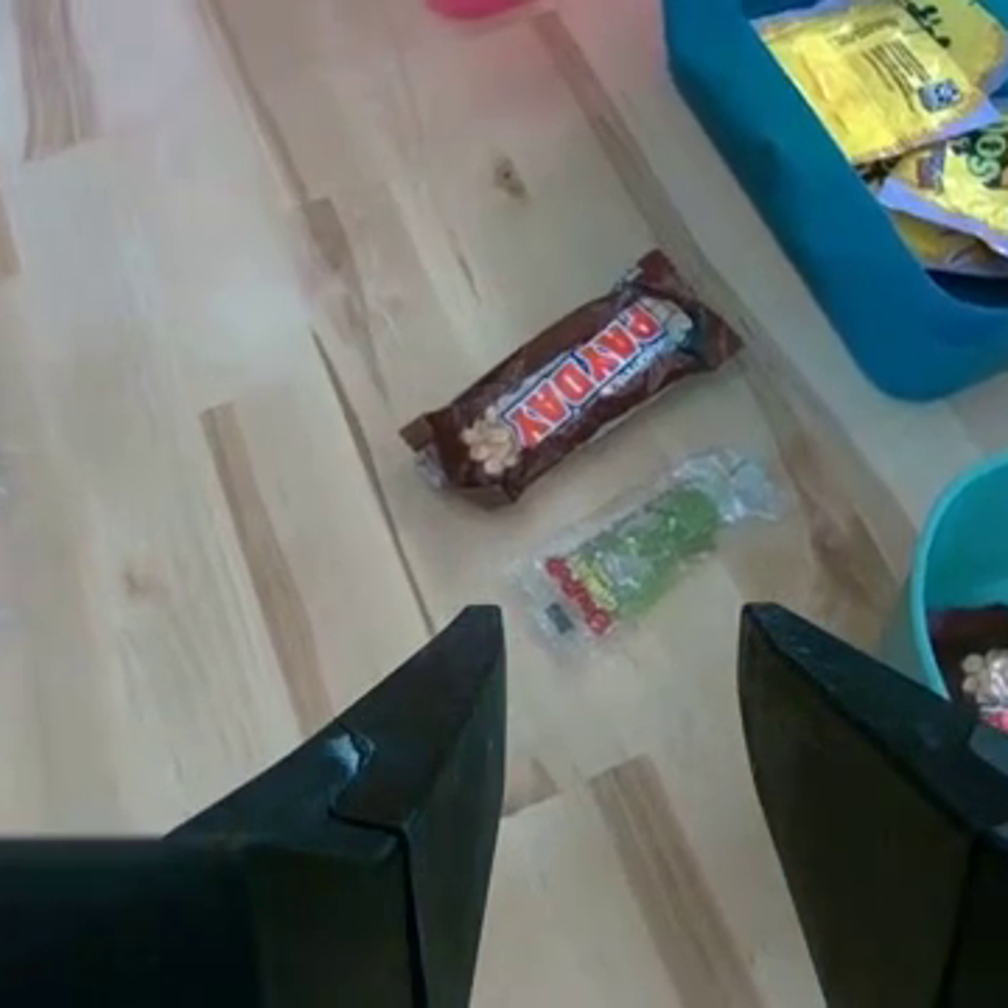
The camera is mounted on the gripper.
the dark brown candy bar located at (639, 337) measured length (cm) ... 9.6
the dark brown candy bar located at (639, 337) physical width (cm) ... 3.4
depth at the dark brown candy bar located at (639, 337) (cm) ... 27.2
